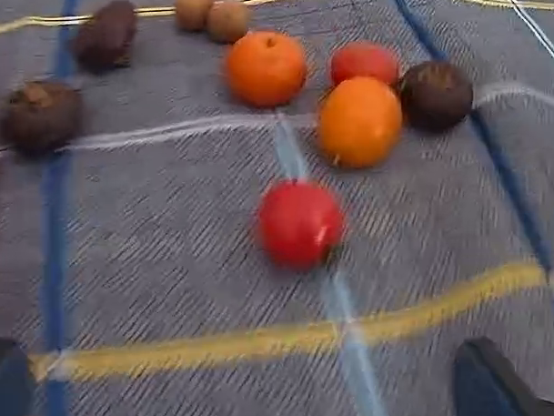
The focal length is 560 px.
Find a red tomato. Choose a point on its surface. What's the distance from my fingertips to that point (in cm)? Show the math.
Where the fingertips would meet: at (241, 335), depth ~ 13.1 cm
Red tomato: at (298, 217), depth ~ 19.7 cm
Ahead = object depth - fingertip depth = 19.7 - 13.1 = 6.6 cm
Right of the fingertips ~ 2.0 cm
Down from the fingertips ~ -2.5 cm
Total distance = sqrt(ahead**2 + right**2 + down**2) = sqrt(6.6**2 + 2.0**2 + (-2.5)**2) = 7.3 cm
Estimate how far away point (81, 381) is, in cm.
17.9
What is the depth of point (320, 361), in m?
0.187
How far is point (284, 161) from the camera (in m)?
0.247
